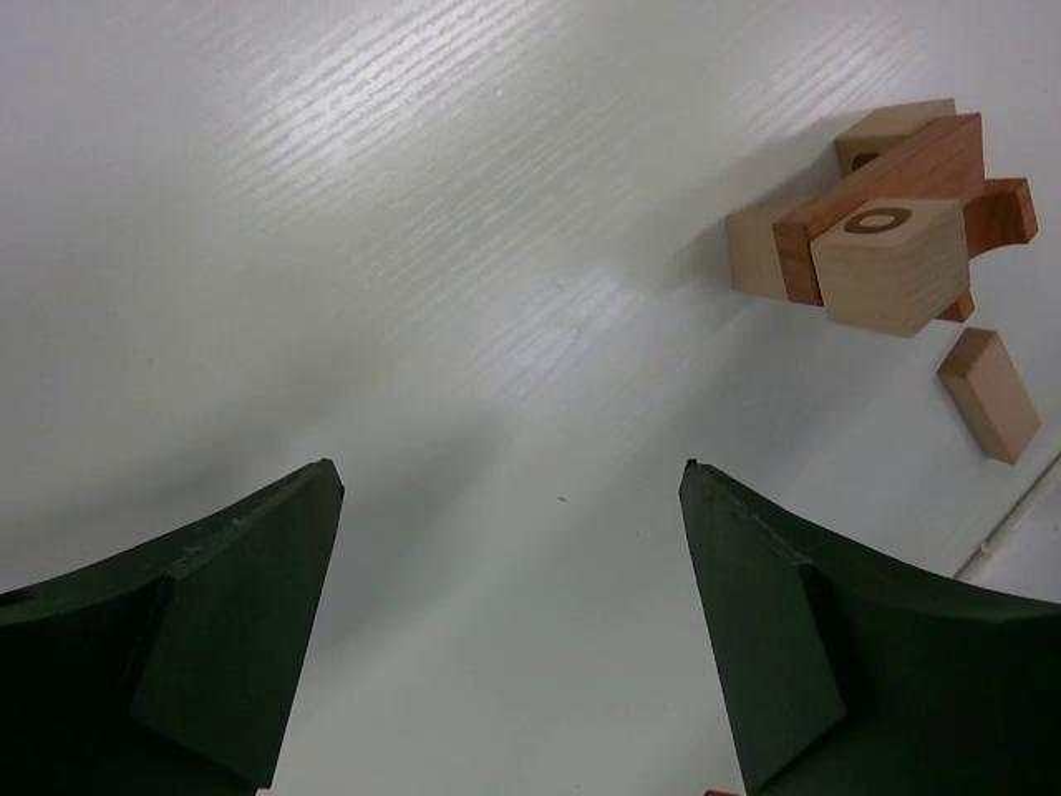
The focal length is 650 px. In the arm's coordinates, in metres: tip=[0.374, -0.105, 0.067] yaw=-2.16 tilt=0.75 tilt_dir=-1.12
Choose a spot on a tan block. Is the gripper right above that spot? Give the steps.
Tan block: pixel (892, 261)
Going straight down, the gripper lands at: (428, 413)
Error right in the picture ~ 0.115 m
Error up in the picture ~ 0.047 m
Picture right, in the arm's axes = (cos(yaw), sin(yaw)) = (cos(-2.16), sin(-2.16)) = (-0.556, -0.831)
Picture up, in the arm's axes = (-sin(yaw), cos(yaw)) = (0.831, -0.556)
Move = error right * picture right + error up * picture up = 0.115 * (-0.556, -0.831) + 0.047 * (0.831, -0.556) = (-0.025, -0.122) m
Goal = tip + move = (0.374, -0.105) + (-0.025, -0.122) = (0.349, -0.227) m
Distance to move = sqrt((-0.025)**2 + (-0.122)**2) = 0.125 m
Lined up (within 0.02 m)? 0.125 >= 0.02, so no
